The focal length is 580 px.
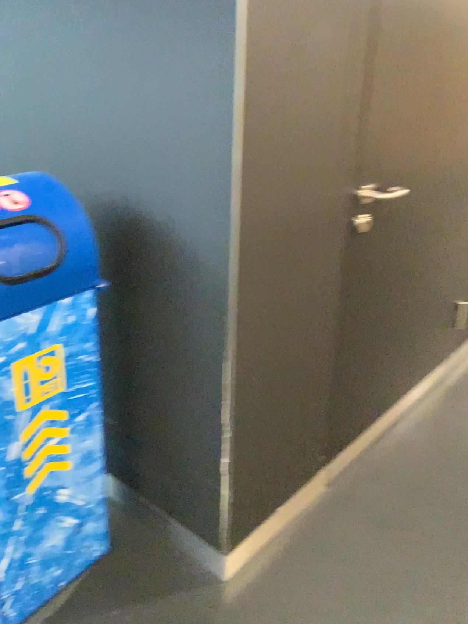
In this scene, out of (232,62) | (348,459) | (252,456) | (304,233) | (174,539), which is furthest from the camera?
(348,459)

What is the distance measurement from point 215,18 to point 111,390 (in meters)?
1.10

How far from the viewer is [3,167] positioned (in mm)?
1854

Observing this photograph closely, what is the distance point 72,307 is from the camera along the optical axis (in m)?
1.39

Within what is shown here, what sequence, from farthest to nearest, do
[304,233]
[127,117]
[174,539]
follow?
1. [174,539]
2. [304,233]
3. [127,117]

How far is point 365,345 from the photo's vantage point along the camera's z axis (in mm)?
1972

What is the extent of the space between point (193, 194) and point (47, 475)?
0.78m

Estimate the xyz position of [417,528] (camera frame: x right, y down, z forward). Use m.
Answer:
(0.58, 0.68, 1.88)

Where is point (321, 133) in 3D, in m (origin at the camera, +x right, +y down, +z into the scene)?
(0.21, -0.43, 1.42)

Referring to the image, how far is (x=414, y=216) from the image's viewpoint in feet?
6.51

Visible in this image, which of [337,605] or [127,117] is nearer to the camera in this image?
[127,117]

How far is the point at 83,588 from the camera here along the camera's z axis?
1.63 m

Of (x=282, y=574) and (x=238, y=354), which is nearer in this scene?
(x=238, y=354)

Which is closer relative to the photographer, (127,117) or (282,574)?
(127,117)

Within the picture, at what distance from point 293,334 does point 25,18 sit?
1116 mm

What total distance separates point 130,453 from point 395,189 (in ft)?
3.80

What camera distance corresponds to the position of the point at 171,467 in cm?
170

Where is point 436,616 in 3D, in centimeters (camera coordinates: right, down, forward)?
(54, 81, 159)

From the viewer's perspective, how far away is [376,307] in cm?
195

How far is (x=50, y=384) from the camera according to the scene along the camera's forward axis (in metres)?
1.39

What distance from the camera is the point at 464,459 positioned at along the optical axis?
2205 mm

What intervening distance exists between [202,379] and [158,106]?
2.20 ft

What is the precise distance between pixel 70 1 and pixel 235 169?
64 centimetres
